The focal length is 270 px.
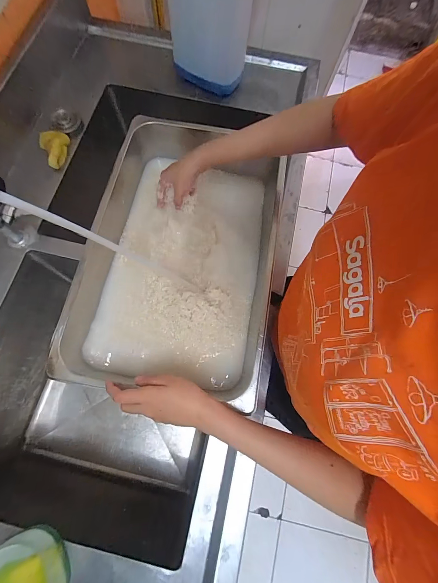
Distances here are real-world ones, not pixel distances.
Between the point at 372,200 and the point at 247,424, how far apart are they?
296mm

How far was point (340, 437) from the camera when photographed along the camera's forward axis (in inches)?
9.17

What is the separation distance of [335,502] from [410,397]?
0.664 feet

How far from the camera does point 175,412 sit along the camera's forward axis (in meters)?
0.363

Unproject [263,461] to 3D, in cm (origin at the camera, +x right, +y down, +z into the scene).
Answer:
(5.6, 21.7, 34.1)

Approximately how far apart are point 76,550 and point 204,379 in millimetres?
356

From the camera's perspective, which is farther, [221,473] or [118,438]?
[118,438]

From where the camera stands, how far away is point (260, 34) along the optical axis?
1010 mm

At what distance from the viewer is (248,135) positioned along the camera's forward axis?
16.63 inches

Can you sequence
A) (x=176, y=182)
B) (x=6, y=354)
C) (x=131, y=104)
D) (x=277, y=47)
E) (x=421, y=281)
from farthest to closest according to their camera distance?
(x=277, y=47), (x=131, y=104), (x=6, y=354), (x=176, y=182), (x=421, y=281)

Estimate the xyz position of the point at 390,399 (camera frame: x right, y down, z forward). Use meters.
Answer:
(0.130, 0.082, 0.204)

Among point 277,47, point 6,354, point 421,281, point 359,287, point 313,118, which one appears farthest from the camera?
point 277,47

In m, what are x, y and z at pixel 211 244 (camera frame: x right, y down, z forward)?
(-0.016, -0.097, 0.561)

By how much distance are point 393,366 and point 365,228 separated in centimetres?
12.5

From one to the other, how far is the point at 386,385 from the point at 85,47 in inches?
44.35

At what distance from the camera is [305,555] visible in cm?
117.7

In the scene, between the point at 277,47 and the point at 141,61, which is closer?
the point at 141,61

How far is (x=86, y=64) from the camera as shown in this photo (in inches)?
32.63

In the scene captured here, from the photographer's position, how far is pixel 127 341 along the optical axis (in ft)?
1.587

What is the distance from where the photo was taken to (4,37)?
1.975ft

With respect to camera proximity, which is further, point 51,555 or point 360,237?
point 51,555

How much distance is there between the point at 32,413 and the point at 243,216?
0.797m

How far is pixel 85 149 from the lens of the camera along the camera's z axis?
79.6 cm
